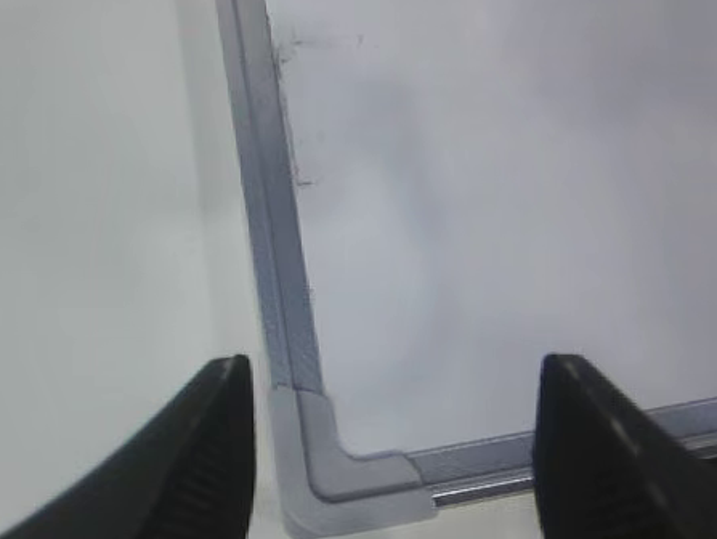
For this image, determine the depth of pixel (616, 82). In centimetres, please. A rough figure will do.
28cm
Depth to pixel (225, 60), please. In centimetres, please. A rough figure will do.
28cm
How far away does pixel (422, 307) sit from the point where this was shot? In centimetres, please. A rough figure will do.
27cm
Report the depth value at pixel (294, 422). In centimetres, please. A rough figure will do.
26cm
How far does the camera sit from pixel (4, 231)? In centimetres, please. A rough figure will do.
27cm
